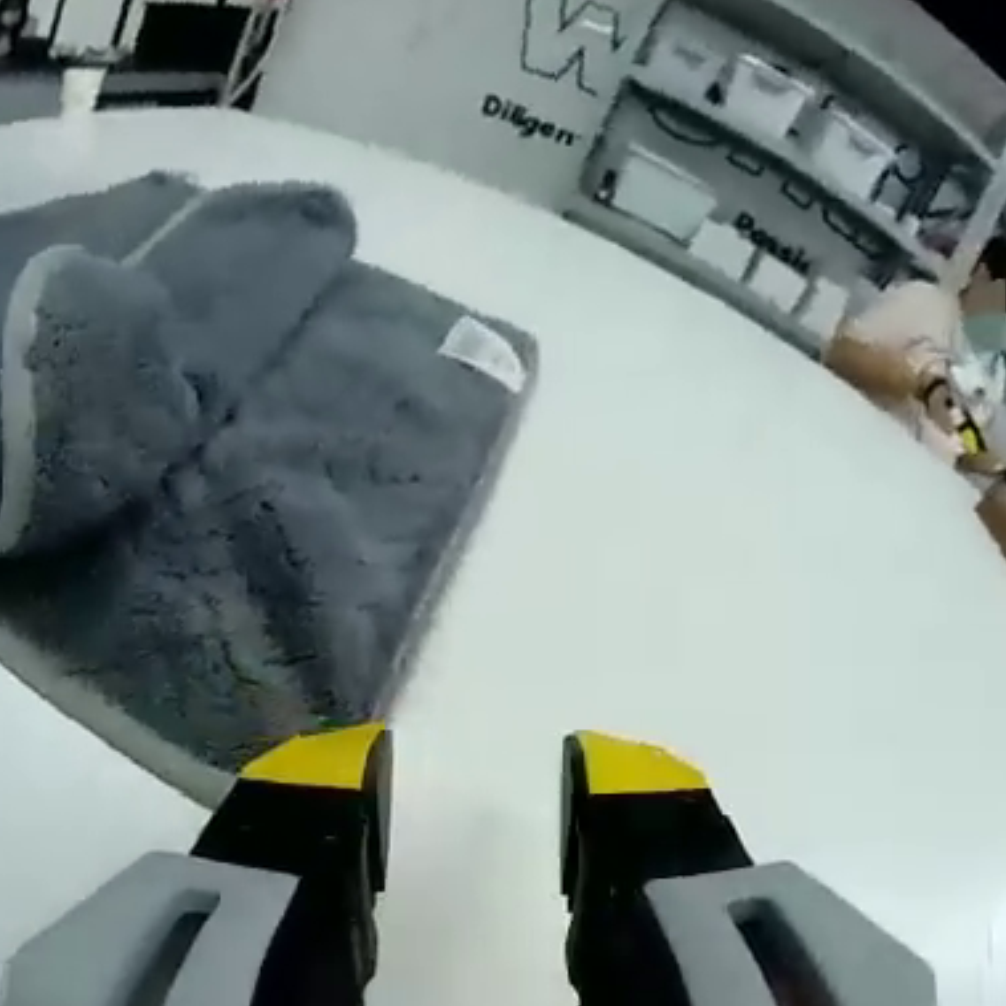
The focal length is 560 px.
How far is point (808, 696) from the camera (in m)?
0.197
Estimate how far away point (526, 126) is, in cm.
224.0
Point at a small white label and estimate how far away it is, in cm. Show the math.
Pixel: (476, 346)
Endpoints: (448, 331), (523, 371)
Span in pixels = √((523 - 448)² + (371 - 331)²) = 85 px
Physical span ≈ 4.9 cm
Distance from the camera = focal length · physical span / span in pixels = 560 · 4.9 / 85 = 32.3 cm
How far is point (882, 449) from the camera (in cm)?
61.9
